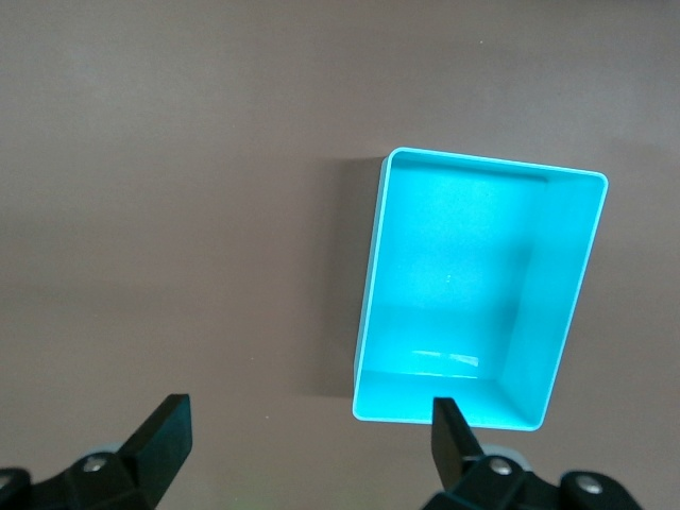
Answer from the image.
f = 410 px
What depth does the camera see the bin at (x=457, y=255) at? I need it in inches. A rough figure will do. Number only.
22
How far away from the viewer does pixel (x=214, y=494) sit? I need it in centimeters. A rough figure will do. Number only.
62
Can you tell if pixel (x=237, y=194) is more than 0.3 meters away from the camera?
yes
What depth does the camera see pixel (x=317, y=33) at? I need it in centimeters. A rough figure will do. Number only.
47
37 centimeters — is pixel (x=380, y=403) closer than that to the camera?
no
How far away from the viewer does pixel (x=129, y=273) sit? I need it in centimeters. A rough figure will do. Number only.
53
